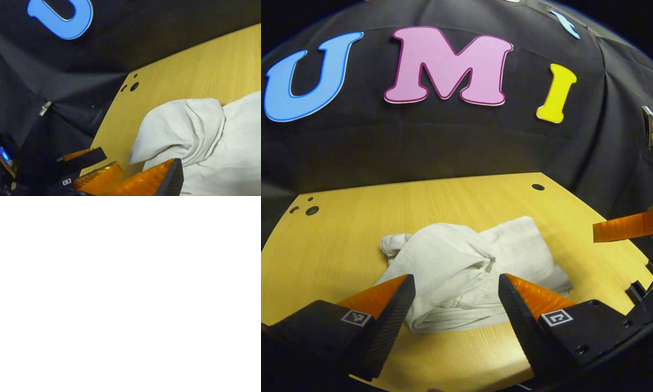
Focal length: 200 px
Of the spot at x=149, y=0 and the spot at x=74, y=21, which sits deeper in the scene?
the spot at x=74, y=21
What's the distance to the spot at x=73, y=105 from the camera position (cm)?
approx. 92.8 centimetres
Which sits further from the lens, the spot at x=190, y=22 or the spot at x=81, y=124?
the spot at x=81, y=124
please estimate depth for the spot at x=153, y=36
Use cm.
approx. 61.6 centimetres
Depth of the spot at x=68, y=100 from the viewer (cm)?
approx. 91.2 centimetres
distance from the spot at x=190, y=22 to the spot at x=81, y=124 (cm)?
approx. 75.7 centimetres
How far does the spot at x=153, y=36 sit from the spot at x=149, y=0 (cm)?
approx. 15.2 centimetres
